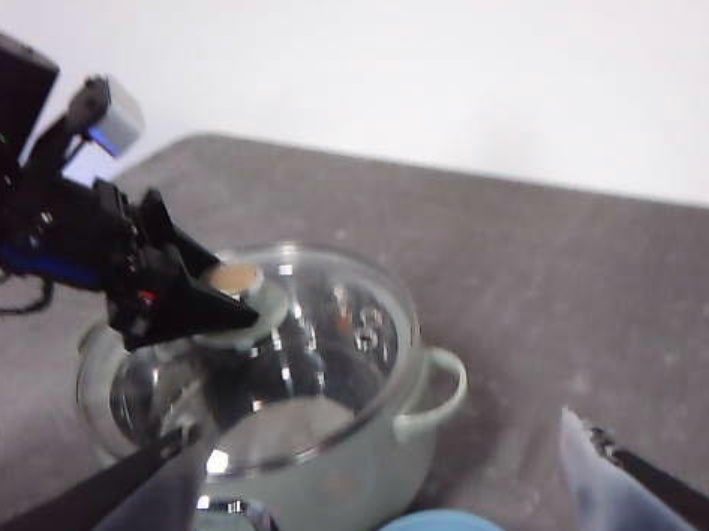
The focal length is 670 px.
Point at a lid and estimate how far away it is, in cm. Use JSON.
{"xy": [281, 387], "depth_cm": 56.8}
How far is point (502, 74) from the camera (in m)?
0.819
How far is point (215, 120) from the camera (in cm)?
110.6
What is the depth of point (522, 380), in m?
0.609
